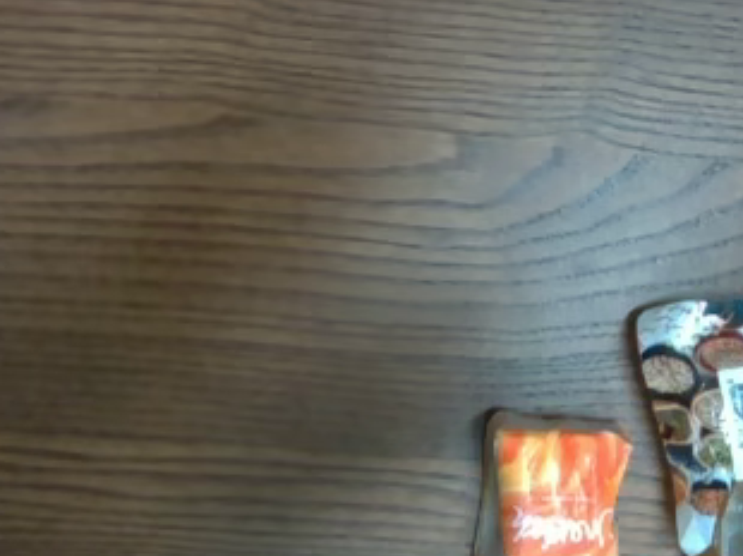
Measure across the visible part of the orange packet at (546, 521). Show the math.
Physical span ≈ 5.0 cm
Edges: (478, 516), (614, 527)
Apparent span = √((614 - 478)² + (527 - 516)²) = 136 px
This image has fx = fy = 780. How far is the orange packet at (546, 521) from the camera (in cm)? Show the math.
Depth = focal length · physical span / apparent span = 780 · 5.0 / 136 = 28.7 cm
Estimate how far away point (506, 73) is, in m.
0.283
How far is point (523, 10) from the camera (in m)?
0.280
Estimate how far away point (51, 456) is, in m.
0.292
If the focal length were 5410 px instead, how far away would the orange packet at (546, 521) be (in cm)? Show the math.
Depth = focal length · physical span / apparent span = 5410 · 5.0 / 136 = 198.9 cm
